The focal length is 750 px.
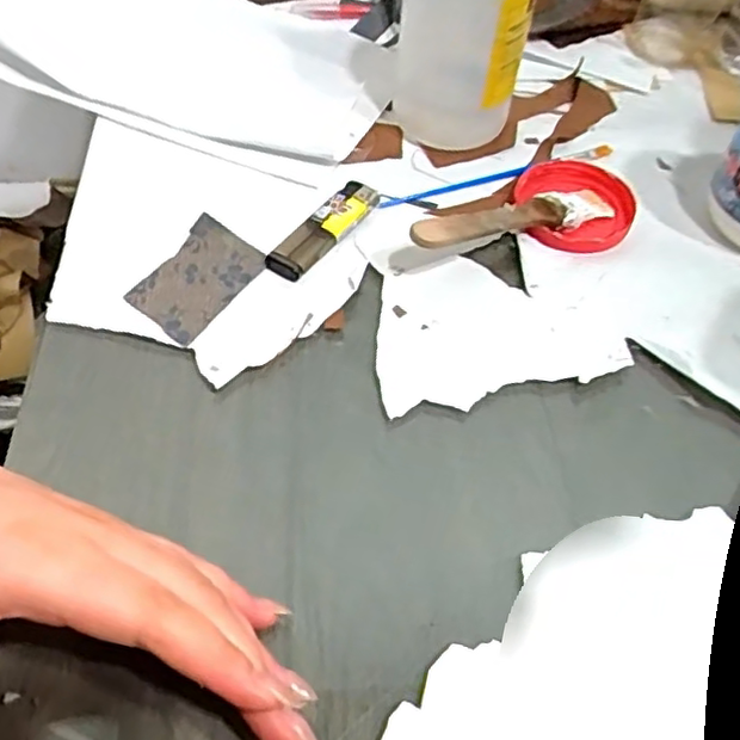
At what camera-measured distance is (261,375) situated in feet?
1.191

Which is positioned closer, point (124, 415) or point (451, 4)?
point (124, 415)

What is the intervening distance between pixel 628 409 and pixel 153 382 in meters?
0.232

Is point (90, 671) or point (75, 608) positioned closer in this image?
point (75, 608)

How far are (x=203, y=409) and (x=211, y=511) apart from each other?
53 millimetres

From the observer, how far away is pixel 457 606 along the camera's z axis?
0.297 meters

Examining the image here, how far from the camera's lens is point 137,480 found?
1.087ft

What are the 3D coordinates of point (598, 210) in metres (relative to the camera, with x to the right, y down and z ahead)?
(0.134, -0.094, 0.440)

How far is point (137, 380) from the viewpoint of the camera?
365mm

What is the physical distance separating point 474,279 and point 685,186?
164 millimetres

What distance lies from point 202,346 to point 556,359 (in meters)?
0.177

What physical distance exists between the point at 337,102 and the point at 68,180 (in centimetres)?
52.9

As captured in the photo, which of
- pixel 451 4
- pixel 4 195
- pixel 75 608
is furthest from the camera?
pixel 4 195

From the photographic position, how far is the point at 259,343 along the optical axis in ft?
1.208

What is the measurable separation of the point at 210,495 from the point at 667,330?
0.815 ft

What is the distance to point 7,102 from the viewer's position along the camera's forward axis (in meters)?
0.857

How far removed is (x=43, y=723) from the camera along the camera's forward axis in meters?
0.268

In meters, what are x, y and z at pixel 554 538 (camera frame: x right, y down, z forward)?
(0.078, 0.072, 0.319)

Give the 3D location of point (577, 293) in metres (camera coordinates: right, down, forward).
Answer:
(0.113, -0.042, 0.408)

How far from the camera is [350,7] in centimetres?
58.3

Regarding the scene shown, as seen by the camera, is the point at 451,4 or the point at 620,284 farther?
the point at 451,4

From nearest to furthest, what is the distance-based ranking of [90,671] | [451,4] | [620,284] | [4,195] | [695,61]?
[90,671] < [620,284] < [451,4] < [695,61] < [4,195]

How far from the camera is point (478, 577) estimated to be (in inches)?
12.00
